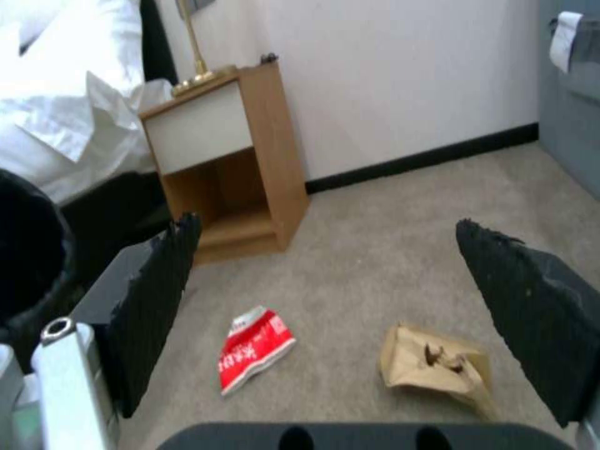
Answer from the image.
depth reading for the packet at 253,350: 63.8 centimeters
viewer distance to point 229,175: 129.3 centimeters
range to point 415,284: 67.3 centimeters
deeper of point 482,202 and point 213,258: Point 213,258
